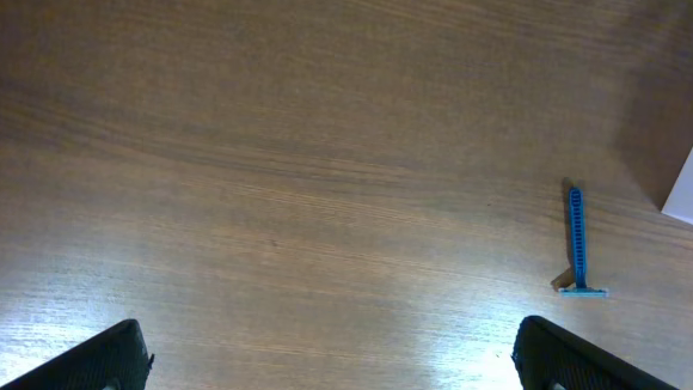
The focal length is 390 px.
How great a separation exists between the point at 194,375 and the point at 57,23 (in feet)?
1.16

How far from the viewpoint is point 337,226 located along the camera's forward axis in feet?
1.25

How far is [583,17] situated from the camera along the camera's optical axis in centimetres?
37.1

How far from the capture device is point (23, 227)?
13.90 inches

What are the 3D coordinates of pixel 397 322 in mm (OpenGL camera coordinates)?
(52, -131, -400)

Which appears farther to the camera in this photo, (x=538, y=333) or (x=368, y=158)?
(x=368, y=158)

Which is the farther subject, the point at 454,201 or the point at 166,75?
the point at 454,201

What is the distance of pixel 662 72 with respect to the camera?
38.6cm

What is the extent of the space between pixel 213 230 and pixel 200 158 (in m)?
0.07

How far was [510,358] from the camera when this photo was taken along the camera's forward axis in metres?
0.42

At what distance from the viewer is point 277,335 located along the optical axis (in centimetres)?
39.0

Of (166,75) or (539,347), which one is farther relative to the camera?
(166,75)

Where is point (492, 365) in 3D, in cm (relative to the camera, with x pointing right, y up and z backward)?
(15.8, -18.4, -41.7)

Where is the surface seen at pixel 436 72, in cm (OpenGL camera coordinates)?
(8.4, 11.5, -36.7)

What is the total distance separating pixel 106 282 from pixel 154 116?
16.8 centimetres

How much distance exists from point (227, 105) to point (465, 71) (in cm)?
22.4

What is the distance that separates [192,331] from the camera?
0.38 meters

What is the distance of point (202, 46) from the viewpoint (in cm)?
34.6

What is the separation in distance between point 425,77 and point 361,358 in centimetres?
28.9

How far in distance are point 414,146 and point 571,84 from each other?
0.17m

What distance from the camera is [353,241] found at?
38.3 centimetres
